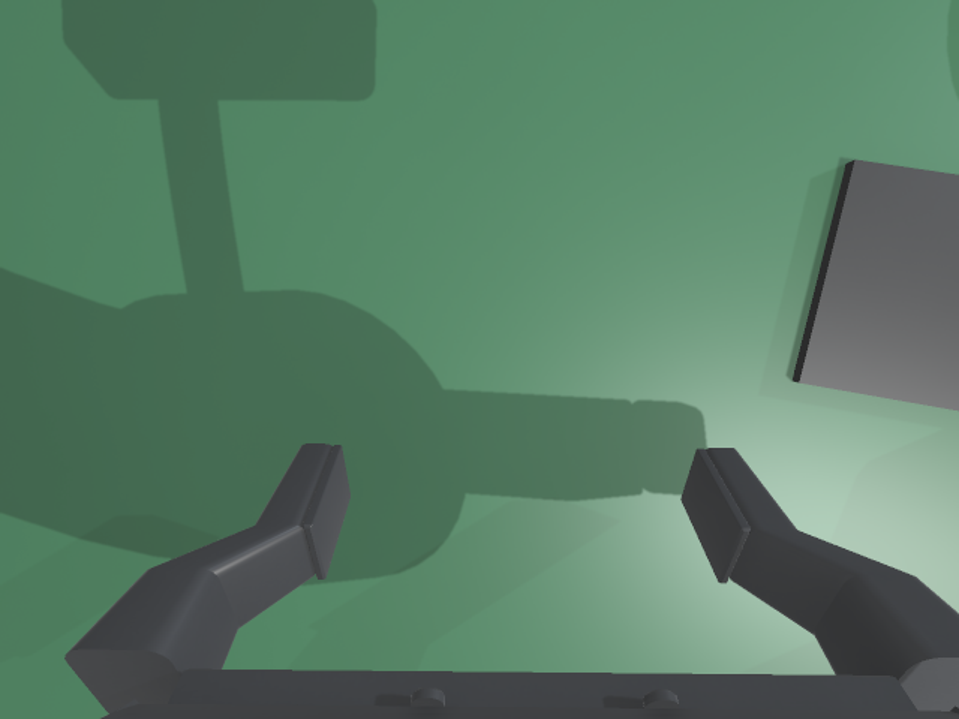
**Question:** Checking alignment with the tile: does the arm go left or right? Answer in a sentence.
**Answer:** It's right for the tile.

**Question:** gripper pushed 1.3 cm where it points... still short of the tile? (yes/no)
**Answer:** yes

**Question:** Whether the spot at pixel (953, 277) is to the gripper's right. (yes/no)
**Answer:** yes

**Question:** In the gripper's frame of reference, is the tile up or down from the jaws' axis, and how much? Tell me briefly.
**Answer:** 3.9 cm up in the tool frame.

